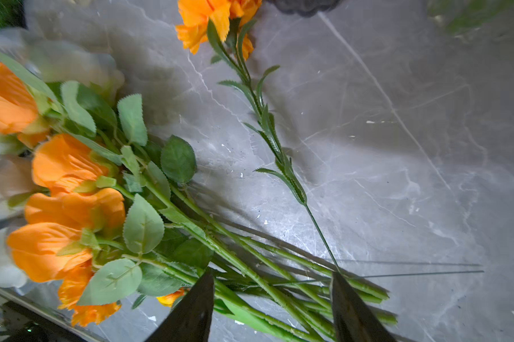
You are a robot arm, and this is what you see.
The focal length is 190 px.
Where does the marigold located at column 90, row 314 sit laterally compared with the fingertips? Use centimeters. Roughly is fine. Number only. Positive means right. -17
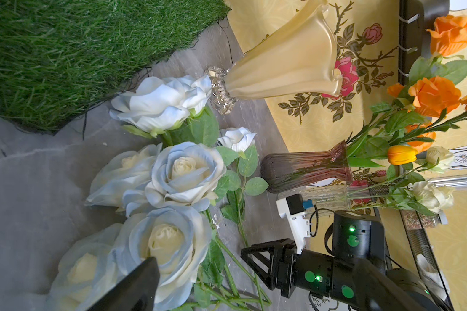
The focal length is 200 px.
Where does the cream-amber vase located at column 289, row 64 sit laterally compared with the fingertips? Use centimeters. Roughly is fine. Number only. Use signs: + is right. 6
